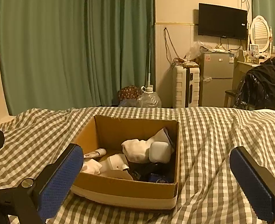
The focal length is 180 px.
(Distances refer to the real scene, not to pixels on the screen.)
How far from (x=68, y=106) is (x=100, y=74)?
0.85 m

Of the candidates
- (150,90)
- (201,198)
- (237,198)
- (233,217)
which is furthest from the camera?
(150,90)

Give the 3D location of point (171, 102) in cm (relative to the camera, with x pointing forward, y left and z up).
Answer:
(240.0, -47.3, 13.2)

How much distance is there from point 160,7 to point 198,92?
1.21 m

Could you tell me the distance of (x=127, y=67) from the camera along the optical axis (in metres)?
2.42

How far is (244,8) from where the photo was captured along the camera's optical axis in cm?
184.5

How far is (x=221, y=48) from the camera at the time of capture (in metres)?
2.07

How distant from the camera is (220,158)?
0.39 metres

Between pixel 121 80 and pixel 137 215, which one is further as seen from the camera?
pixel 121 80

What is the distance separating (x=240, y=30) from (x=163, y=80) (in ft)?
4.31

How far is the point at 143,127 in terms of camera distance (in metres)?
0.43

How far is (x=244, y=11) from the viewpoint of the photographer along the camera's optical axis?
71.58 inches

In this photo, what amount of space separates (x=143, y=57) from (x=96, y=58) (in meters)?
0.64

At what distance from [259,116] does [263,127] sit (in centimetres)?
13.3

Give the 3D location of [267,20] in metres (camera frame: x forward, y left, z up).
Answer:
(1.787, -1.855, 1.298)

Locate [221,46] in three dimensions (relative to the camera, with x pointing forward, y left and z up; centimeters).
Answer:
(207.4, -111.6, 86.4)

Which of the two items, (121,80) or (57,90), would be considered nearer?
(57,90)

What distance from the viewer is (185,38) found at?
210.6cm

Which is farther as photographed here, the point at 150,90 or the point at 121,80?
the point at 121,80

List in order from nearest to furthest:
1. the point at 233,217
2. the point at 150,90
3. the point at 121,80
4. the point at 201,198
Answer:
the point at 233,217 < the point at 201,198 < the point at 150,90 < the point at 121,80

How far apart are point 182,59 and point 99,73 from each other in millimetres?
1136

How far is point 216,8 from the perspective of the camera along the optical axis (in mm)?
1849

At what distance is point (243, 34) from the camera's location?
1.94 metres
